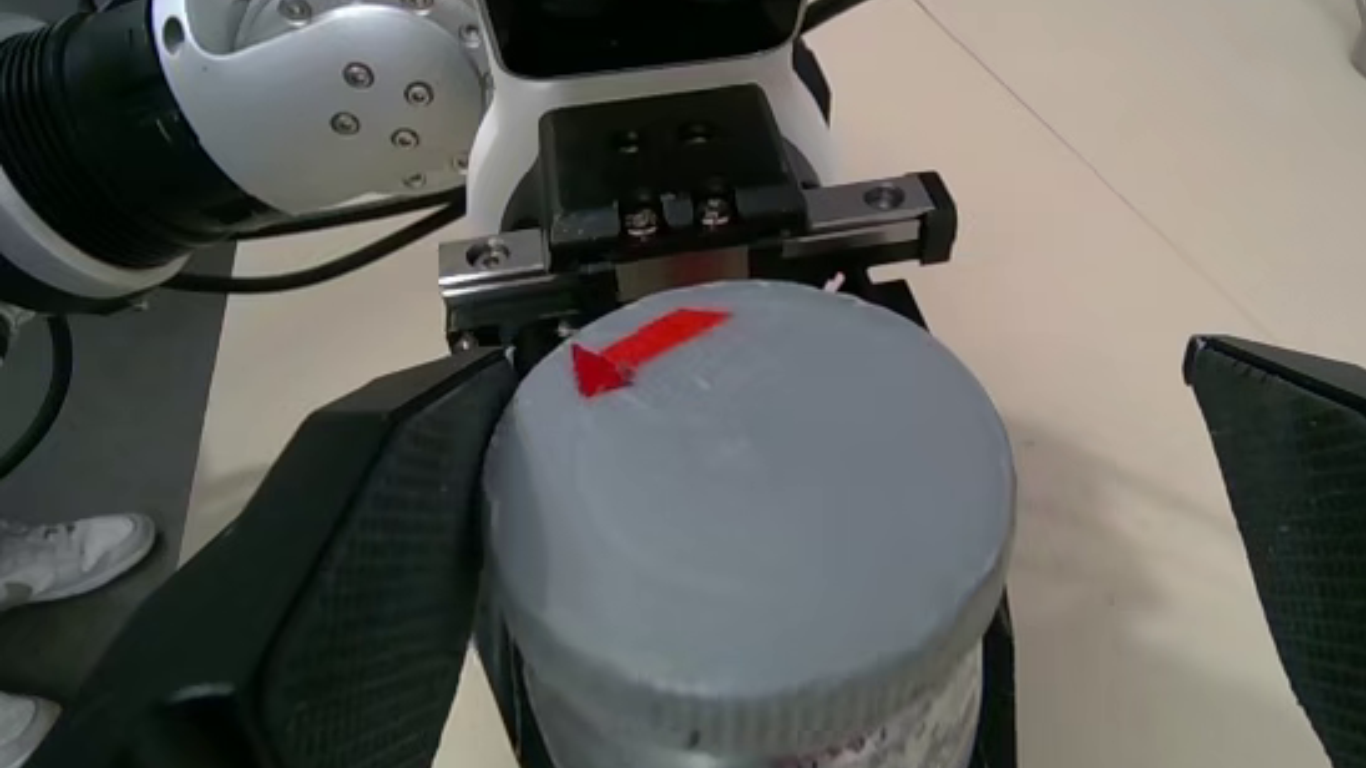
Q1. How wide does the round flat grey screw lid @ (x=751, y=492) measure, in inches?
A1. Something like 1.8 in.

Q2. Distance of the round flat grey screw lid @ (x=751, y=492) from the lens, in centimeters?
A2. 8.7 cm.

